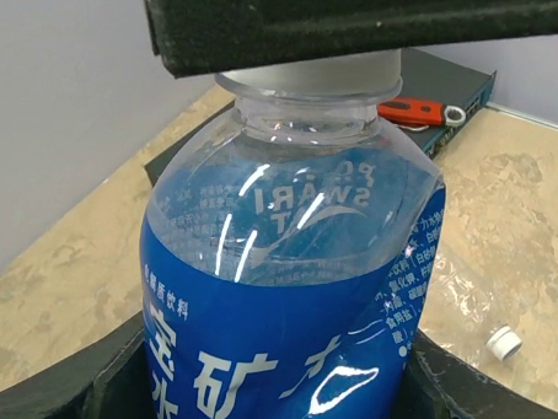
**Question:** Which side should the gripper move toward to decrease its distance from the white cap seen at (354, 74)? Answer in JSON.
**Answer:** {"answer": "right"}

**Question:** quick one: in the image, would the white cap seen at (354, 74) go down or up to get to the bottle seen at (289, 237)? Answer in JSON.
**Answer:** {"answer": "down"}

